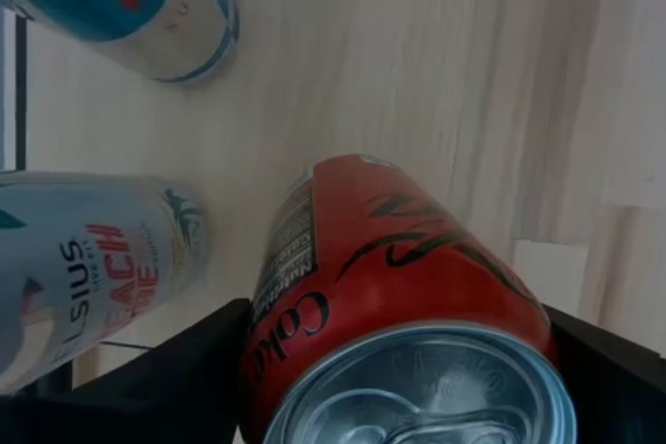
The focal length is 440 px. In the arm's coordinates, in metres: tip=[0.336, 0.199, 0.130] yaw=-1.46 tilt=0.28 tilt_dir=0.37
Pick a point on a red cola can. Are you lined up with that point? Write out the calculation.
Red cola can: at (406, 397)
Going straight down, the gripper lands at: (400, 326)
Error right in the picture ≈ 0.001 m
Error up in the picture ≈ -0.003 m
Picture right, in the arm's axes = (cos(yaw), sin(yaw)) = (cos(-1.46), sin(-1.46)) = (0.111, -0.994)
Picture up, in the arm's axes = (-sin(yaw), cos(yaw)) = (0.994, 0.111)
Move = error right × picture right + error up × picture up = 0.001 × (0.111, -0.994) + (-0.003) × (0.994, 0.111) = (-0.003, -0.001) m
Goal = tip + move = (0.336, 0.199) + (-0.003, -0.001) = (0.333, 0.198) m
Distance to move = √((-0.003)² + (-0.001)²) = 0.003 m
Lined up (within 0.02 m)? 0.003 < 0.02, so yes
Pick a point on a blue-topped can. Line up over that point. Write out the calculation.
Blue-topped can: at (168, 38)
Going straight down, the gripper lands at: (400, 326)
Error right in the picture ≈ -0.077 m
Error up in the picture ≈ 0.086 m
Picture right, in the arm's axes = (cos(yaw), sin(yaw)) = (cos(-1.46), sin(-1.46)) = (0.111, -0.994)
Picture up, in the arm's axes = (-sin(yaw), cos(yaw)) = (0.994, 0.111)
Move = error right × picture right + error up × picture up = -0.077 × (0.111, -0.994) + 0.086 × (0.994, 0.111) = (0.077, 0.086) m
Goal = tip + move = (0.336, 0.199) + (0.077, 0.086) = (0.413, 0.285) m
Distance to move = √(0.077² + 0.086²) = 0.115 m
Lined up before moving (within 0.02 m)? 0.115 ≥ 0.02, so no
